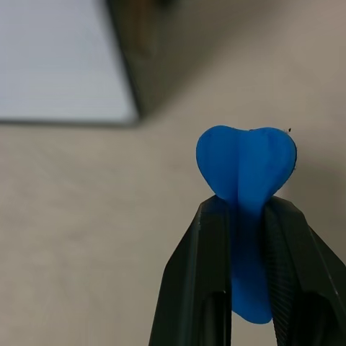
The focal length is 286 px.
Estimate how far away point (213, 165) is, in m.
0.09
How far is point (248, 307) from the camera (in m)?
0.09
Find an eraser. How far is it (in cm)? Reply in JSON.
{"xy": [247, 164], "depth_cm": 8.8}
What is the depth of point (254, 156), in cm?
8.8
